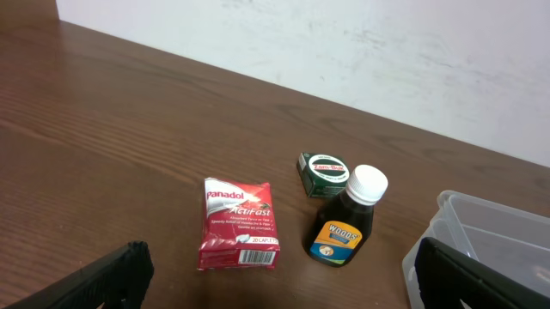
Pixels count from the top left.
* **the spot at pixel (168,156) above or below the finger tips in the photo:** above
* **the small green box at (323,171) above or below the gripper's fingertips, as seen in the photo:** above
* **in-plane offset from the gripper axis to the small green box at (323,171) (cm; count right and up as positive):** [+6.0, -10.4]
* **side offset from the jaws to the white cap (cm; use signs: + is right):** +7.3
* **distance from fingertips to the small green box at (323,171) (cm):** 27.1
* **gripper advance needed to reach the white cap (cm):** 12.1
